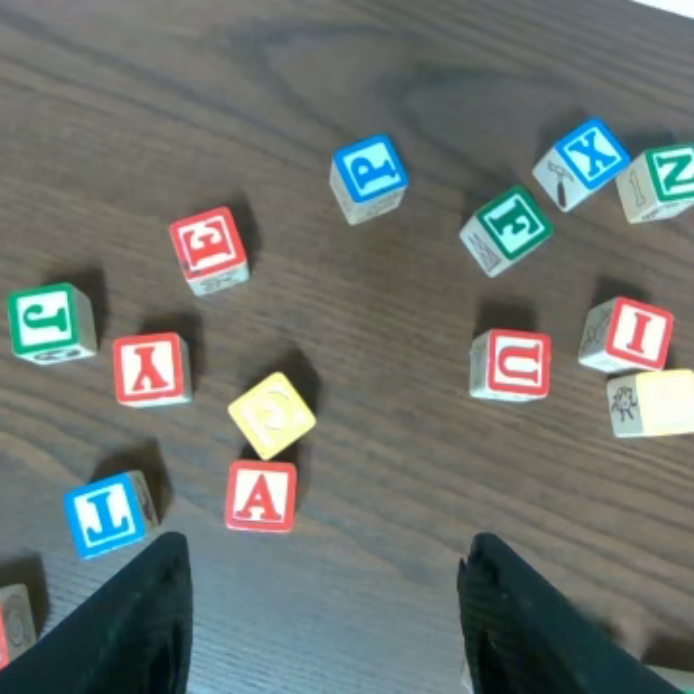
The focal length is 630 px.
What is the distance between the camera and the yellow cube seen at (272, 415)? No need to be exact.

29 centimeters

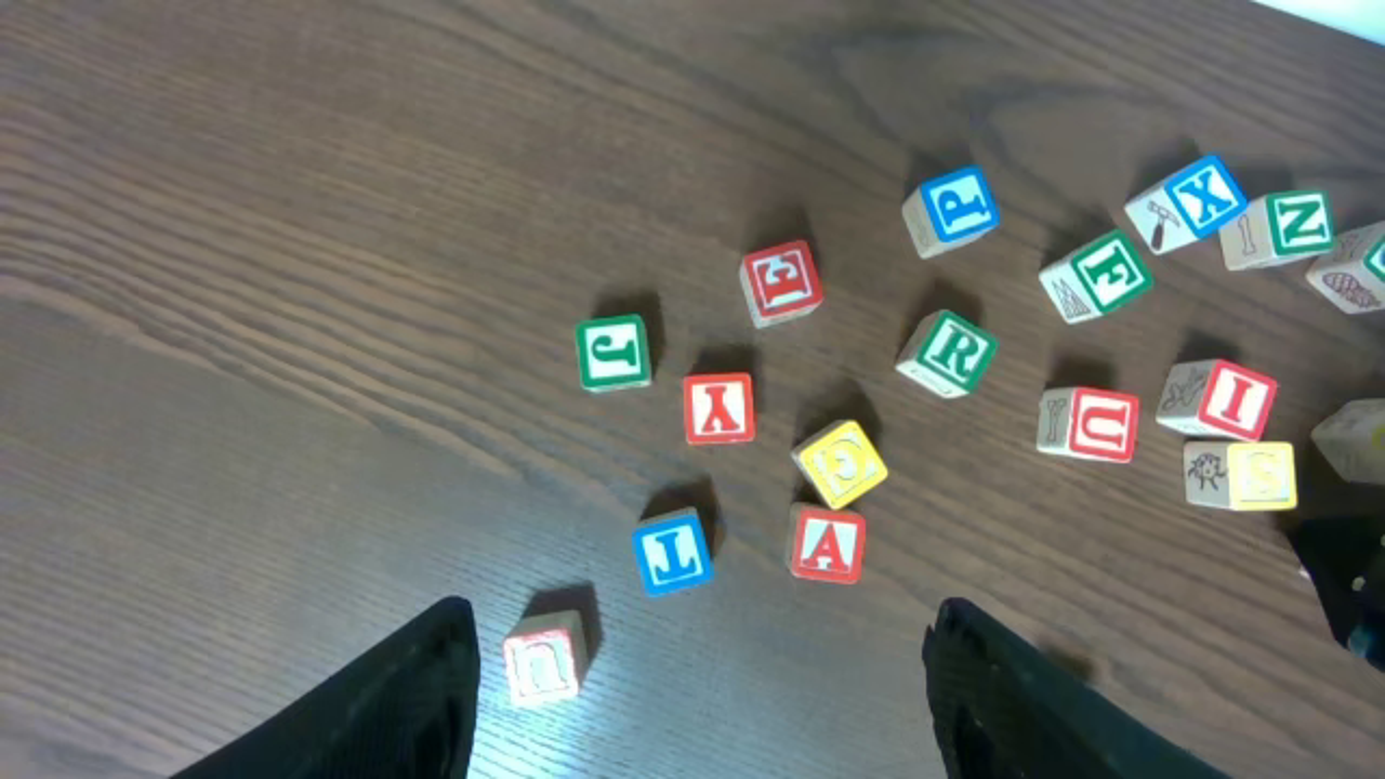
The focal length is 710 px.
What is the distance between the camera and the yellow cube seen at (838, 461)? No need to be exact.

31 centimeters

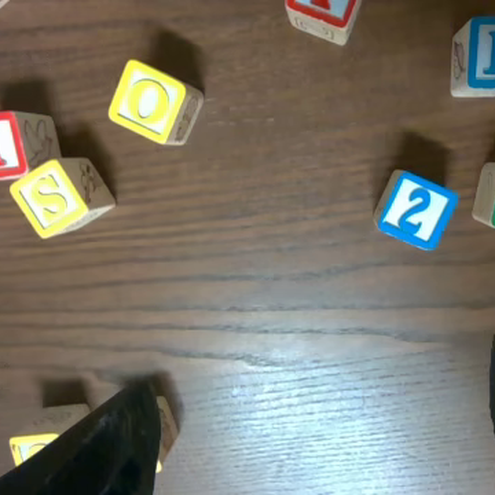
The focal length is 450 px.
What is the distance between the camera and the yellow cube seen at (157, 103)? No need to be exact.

20 centimeters

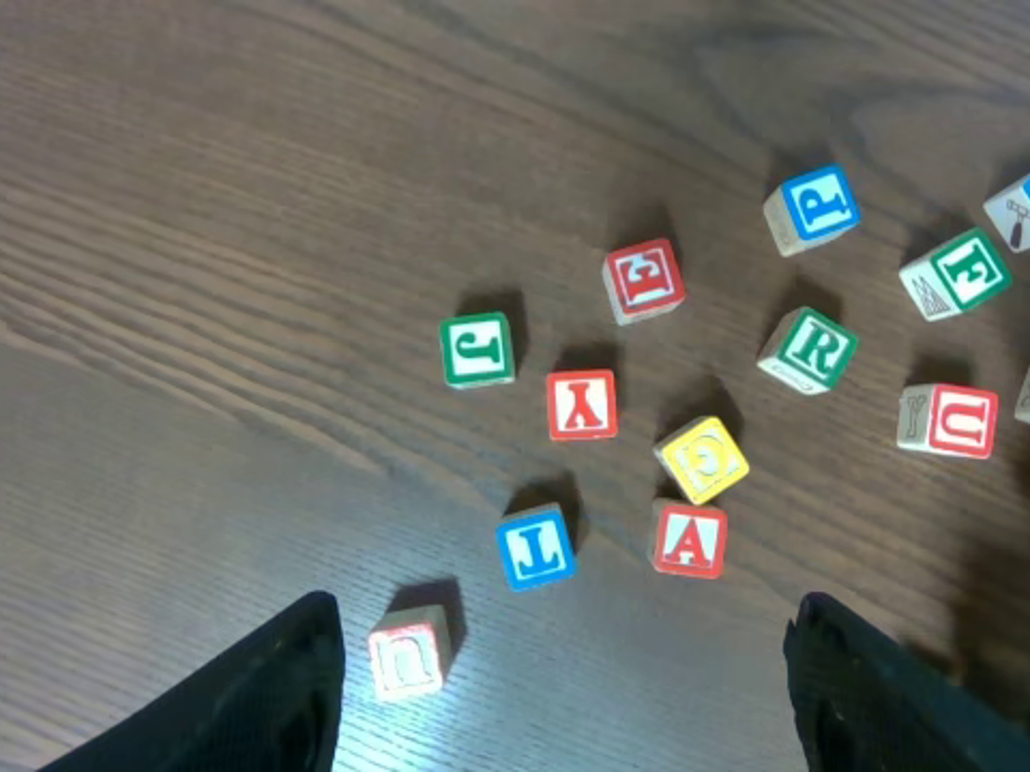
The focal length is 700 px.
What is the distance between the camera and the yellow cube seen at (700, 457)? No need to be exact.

31 centimeters

